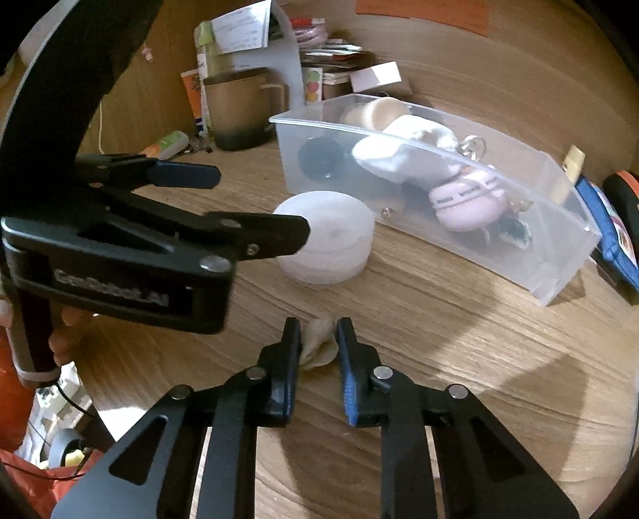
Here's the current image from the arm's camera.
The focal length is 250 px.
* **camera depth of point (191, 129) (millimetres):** 371
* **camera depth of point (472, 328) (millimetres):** 126
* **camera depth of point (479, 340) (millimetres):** 120
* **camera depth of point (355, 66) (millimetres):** 270
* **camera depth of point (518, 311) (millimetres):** 130
